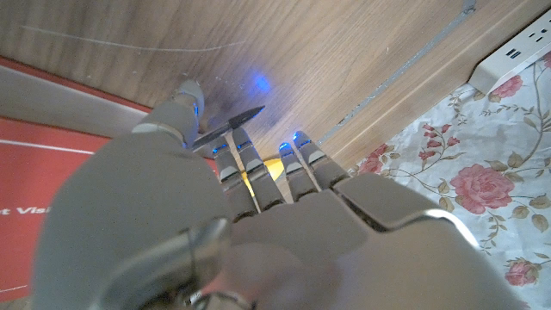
### hey which is further back, the surface at (364, 52) or the surface at (63, 127)
surface at (364, 52)

### Tell me if the surface at (86, 18) is farther away than the surface at (190, 76). (Y/N)
N

### Is it the surface at (339, 80) or the surface at (404, 102) that's closer to the camera?
surface at (339, 80)

### Can you measure the surface at (86, 18) to the surface at (190, 76) (cm)? Just the number.
5.7

